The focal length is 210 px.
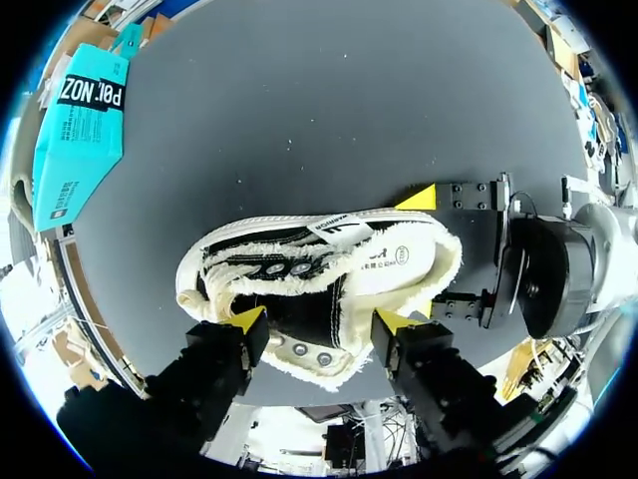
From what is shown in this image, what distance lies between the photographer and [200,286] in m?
0.16

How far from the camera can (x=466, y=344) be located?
209mm

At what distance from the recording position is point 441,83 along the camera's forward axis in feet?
0.49

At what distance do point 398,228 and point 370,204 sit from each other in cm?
5.8

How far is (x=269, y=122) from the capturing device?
17.5 cm

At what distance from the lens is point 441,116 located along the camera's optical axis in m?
0.16

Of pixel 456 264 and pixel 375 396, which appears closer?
pixel 456 264

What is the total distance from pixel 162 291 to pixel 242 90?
27.9 centimetres

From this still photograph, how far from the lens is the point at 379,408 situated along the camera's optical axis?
766 millimetres

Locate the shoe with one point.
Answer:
(300,259)

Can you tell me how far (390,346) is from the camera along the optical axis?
77mm

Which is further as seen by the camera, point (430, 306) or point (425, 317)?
point (425, 317)

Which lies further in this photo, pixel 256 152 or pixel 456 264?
pixel 256 152

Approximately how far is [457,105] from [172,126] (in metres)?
0.32

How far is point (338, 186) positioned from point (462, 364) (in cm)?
16.3

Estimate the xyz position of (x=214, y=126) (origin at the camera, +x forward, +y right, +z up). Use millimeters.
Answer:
(179, -111, 113)

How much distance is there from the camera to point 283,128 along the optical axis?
0.576 ft

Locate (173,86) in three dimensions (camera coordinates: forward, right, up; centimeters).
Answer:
(17.0, -19.0, 19.1)
